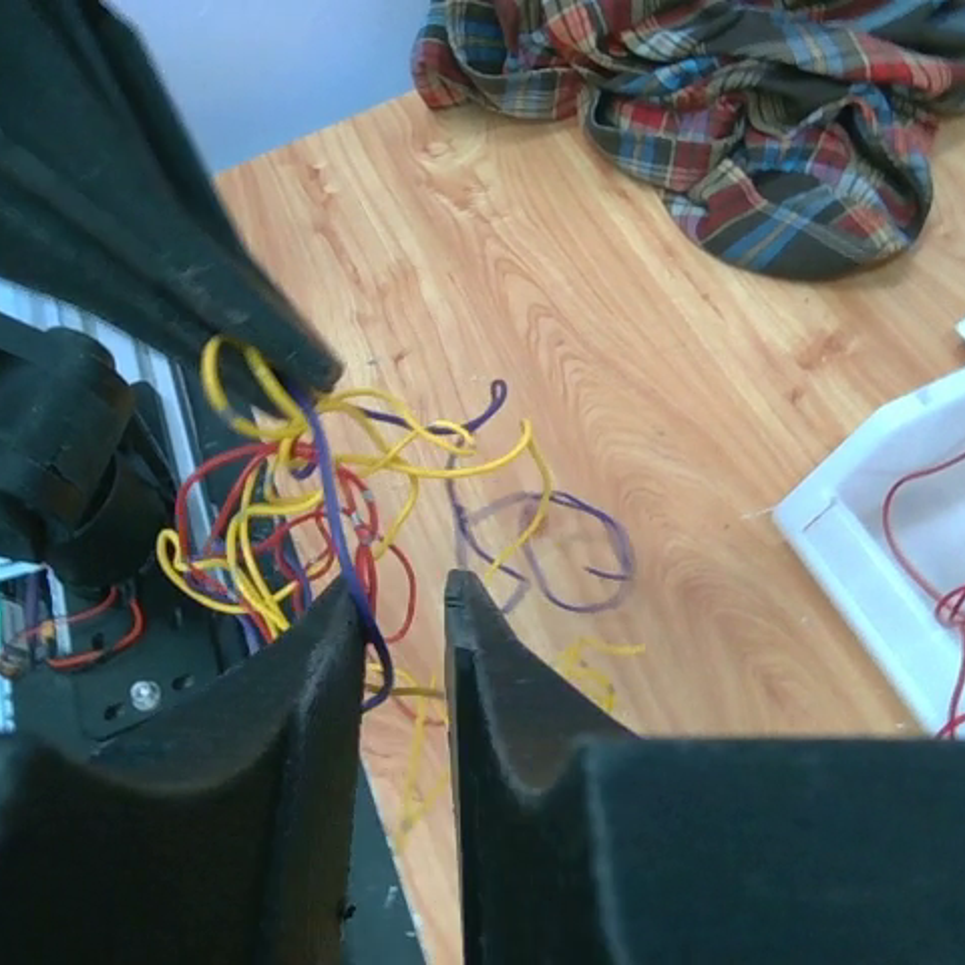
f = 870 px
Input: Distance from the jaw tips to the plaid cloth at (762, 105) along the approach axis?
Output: I'd say 37.4 centimetres.
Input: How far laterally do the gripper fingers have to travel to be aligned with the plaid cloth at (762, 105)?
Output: I'd say 17.7 centimetres to the right.
